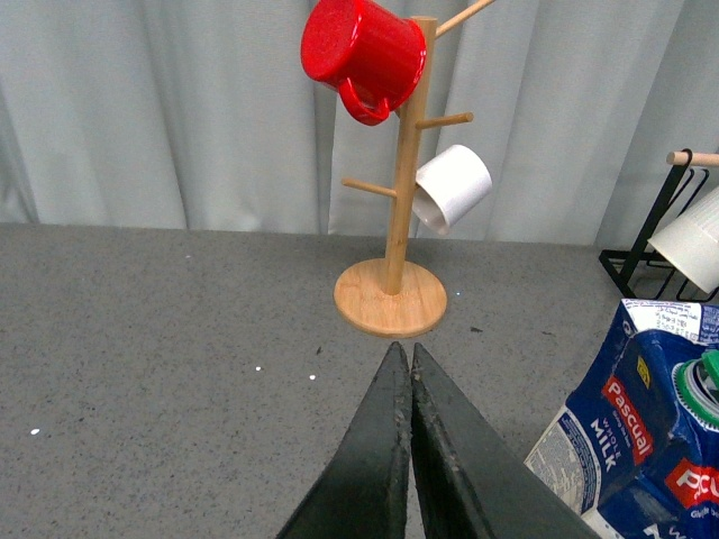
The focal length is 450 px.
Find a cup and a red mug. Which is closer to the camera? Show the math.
Cup: pixel (453, 182), depth ≈ 44.0 cm
Red mug: pixel (363, 51), depth ≈ 31.1 cm
Depths: 31.1 < 44.0
Closer to the camera: red mug
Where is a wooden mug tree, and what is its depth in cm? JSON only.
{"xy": [388, 297], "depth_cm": 51.6}
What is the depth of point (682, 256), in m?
0.466
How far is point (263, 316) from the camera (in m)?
0.494
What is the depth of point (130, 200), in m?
0.602
